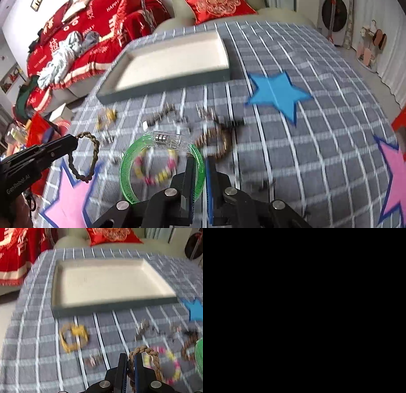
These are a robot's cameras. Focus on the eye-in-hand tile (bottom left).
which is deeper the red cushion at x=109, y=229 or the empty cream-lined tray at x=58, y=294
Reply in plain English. Of the red cushion at x=109, y=229 and the empty cream-lined tray at x=58, y=294, the more distant from the viewpoint is the red cushion.
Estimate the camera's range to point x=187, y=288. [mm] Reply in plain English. Point x=187, y=288 has a depth from the camera of 392 mm.
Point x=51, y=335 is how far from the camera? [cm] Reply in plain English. The z-distance from the camera to point x=51, y=335 is 23.9 cm.
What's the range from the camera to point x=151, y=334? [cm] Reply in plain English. Along the camera's viewing axis, point x=151, y=334 is 24.7 cm out.
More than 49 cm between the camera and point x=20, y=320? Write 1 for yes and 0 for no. 0
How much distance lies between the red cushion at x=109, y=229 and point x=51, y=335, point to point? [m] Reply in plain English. The segment joining the red cushion at x=109, y=229 and point x=51, y=335 has a length of 0.974 m.
